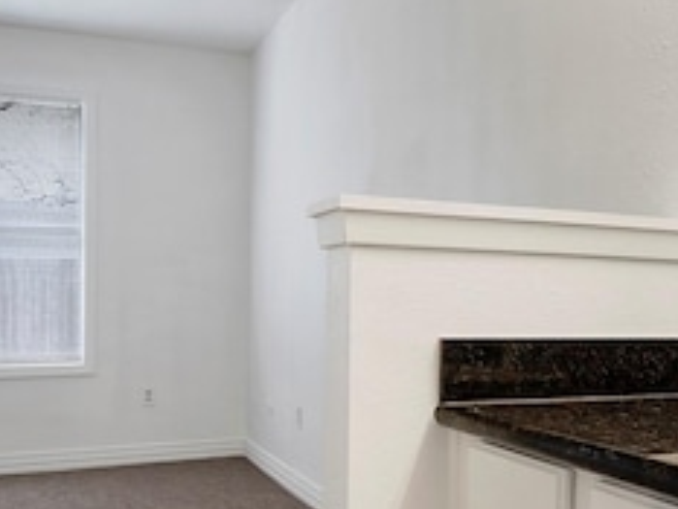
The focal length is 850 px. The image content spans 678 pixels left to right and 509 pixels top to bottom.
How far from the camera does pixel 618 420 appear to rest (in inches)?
46.3

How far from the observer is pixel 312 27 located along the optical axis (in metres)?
4.17

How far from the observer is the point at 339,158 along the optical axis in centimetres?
374

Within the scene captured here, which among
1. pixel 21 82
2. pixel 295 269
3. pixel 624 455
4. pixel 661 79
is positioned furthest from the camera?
pixel 21 82

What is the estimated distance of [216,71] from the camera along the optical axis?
17.9ft

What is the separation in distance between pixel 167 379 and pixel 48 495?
1.08m

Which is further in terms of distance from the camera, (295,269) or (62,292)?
(62,292)

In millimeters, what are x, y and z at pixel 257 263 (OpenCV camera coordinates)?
(-451, 63, 5197)

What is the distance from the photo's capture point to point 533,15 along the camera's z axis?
2.15 meters

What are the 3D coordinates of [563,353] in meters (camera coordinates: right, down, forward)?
(0.39, 0.17, 1.41)

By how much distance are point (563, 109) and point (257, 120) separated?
3464 millimetres

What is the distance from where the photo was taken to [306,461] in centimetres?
407

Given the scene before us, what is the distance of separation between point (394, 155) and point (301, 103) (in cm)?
137

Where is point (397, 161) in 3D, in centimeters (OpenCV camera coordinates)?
(22, -33, 306)

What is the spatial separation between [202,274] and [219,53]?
136cm

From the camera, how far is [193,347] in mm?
5321

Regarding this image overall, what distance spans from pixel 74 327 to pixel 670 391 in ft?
14.1

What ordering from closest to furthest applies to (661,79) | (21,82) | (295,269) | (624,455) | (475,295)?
1. (624,455)
2. (475,295)
3. (661,79)
4. (295,269)
5. (21,82)

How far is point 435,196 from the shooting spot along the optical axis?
8.97 feet

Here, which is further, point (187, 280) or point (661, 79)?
point (187, 280)

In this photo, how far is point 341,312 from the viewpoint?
1.35 m

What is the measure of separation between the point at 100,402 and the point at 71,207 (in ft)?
3.74

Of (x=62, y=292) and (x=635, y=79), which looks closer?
(x=635, y=79)
